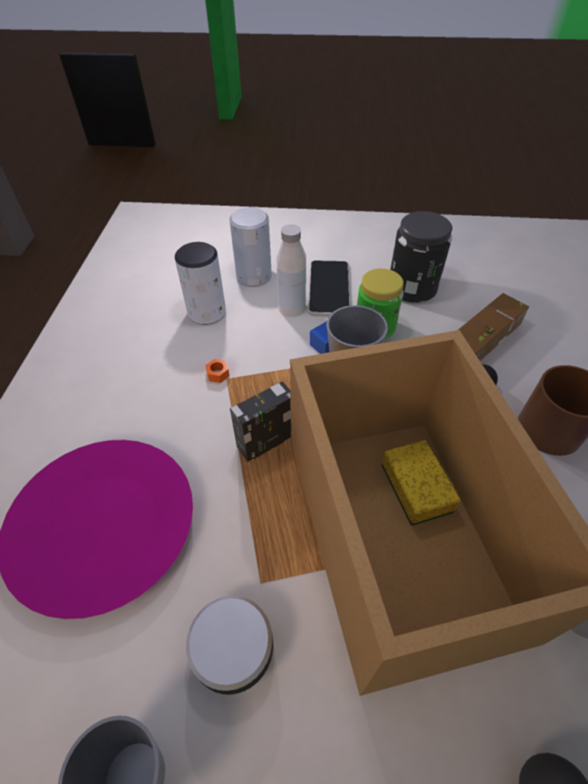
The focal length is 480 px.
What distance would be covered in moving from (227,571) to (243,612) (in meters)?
0.07

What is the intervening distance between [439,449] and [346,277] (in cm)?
38.6

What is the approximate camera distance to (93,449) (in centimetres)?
63.4

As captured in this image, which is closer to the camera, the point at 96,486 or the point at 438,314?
the point at 96,486

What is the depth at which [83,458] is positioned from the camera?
62.8 centimetres

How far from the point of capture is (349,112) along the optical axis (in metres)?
2.97

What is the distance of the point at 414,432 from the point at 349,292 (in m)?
0.31

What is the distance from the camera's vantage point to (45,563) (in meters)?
0.55

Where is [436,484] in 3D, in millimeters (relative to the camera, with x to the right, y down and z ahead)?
(171, 111, 575)

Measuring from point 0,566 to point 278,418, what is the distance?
355mm

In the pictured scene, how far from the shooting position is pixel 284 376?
73.5cm

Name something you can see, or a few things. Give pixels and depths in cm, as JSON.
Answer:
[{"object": "sponge", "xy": [419, 482], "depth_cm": 57.7}, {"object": "plate", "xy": [95, 529], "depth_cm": 57.7}]

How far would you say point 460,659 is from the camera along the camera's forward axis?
43.3 cm

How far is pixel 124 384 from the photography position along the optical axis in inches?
28.65

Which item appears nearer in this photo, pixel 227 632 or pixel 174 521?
pixel 227 632

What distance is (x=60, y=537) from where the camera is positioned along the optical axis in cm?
57.1

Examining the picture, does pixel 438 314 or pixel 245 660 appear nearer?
pixel 245 660

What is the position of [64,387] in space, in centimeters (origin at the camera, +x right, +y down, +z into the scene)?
(-34.6, -0.6, 72.5)
